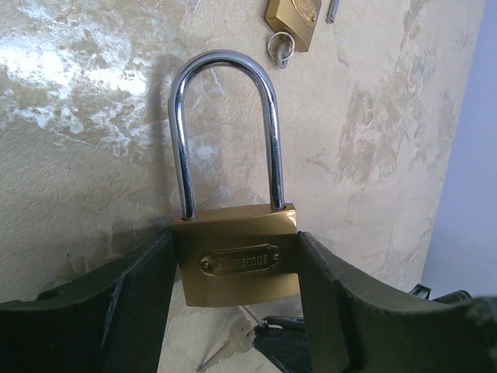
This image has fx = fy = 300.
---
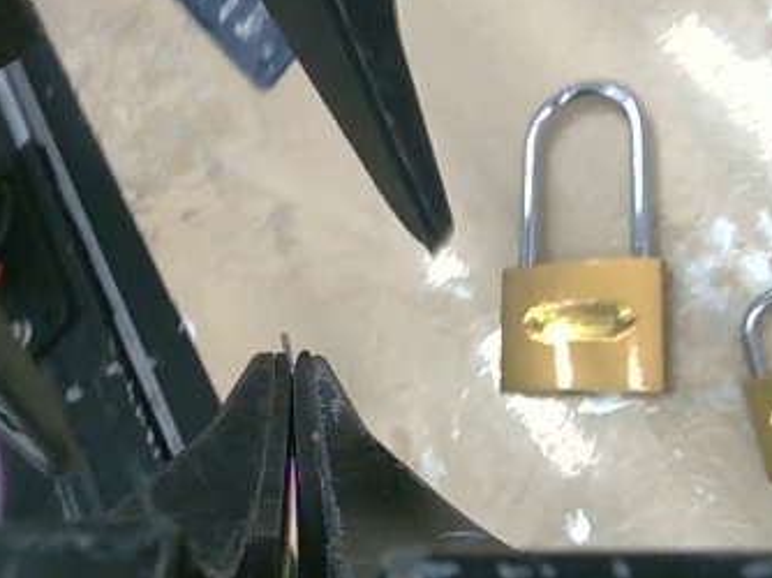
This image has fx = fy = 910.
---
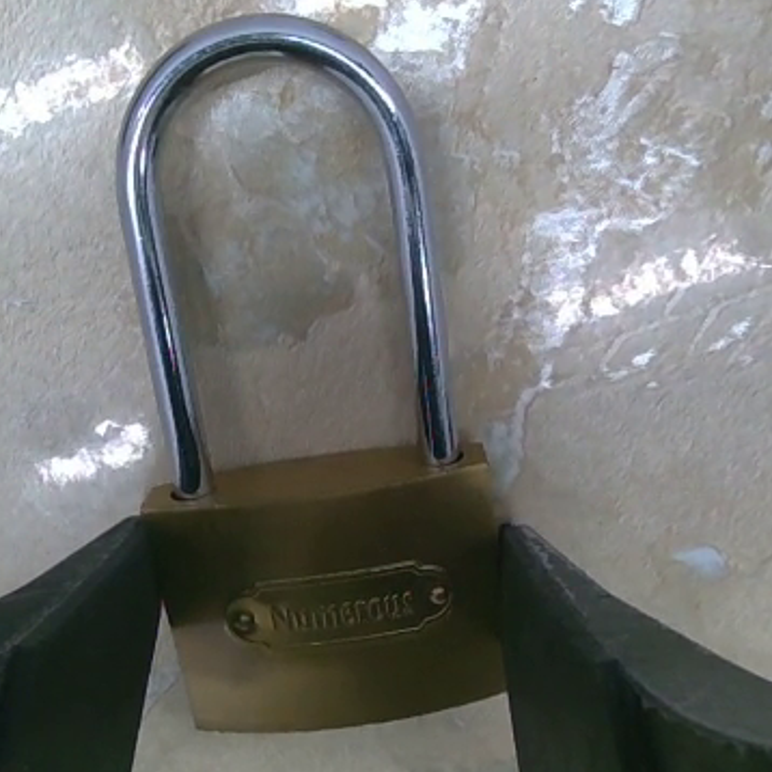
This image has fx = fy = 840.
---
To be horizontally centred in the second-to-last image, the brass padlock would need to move left.
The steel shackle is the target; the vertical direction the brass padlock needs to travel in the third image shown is up.
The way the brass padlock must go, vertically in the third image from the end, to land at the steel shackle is up.
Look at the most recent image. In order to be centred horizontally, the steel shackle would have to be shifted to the right.
